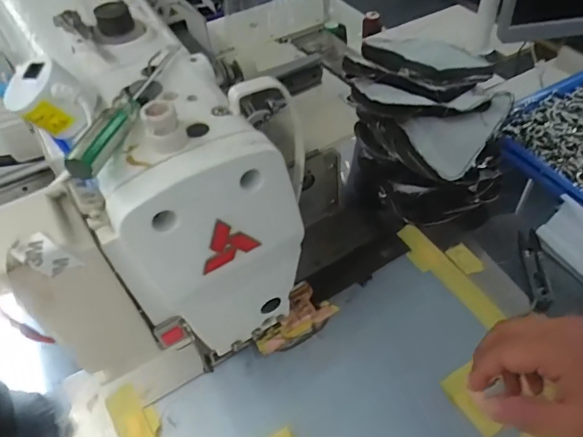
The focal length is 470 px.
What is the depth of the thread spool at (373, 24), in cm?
96.9
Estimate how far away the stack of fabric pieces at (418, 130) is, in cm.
55.7
